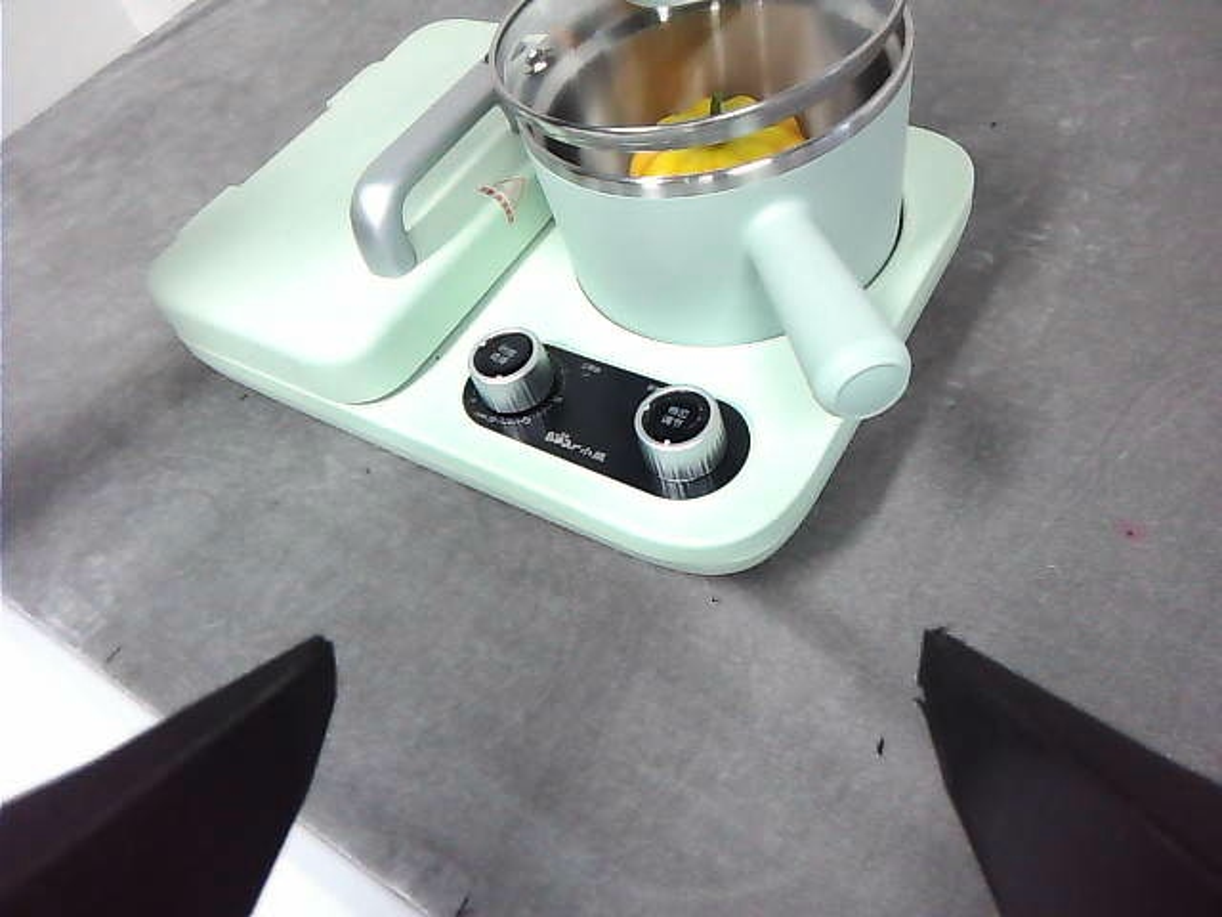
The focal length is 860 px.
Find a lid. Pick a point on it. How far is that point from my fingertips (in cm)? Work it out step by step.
Where the fingertips would meet: pixel (633, 662), depth ≈ 12.3 cm
Lid: pixel (592, 71), depth ≈ 36.8 cm
Ahead = object depth − fingertip depth = 36.8 − 12.3 = 24.5 cm
Right of the fingertips ≈ -1.5 cm
Down from the fingertips ≈ -19.3 cm
Straight-line distance = √(ahead² + right² + down²) = √(24.5² + (-1.5)² + (-19.3)²) = 31.2 cm
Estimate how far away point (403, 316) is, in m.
0.38
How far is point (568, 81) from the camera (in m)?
0.36
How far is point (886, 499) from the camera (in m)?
0.37
